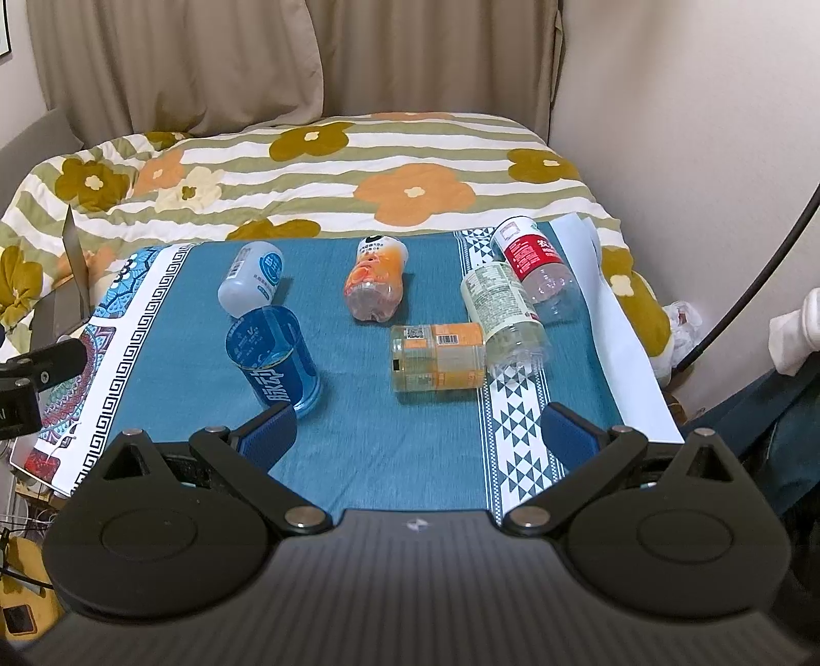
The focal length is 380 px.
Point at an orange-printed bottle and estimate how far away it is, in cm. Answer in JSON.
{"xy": [439, 357], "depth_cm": 30.6}
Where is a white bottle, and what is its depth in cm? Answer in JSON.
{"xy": [249, 285], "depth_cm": 36.1}
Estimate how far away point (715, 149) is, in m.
0.56
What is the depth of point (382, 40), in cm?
112.4
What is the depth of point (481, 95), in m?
1.31
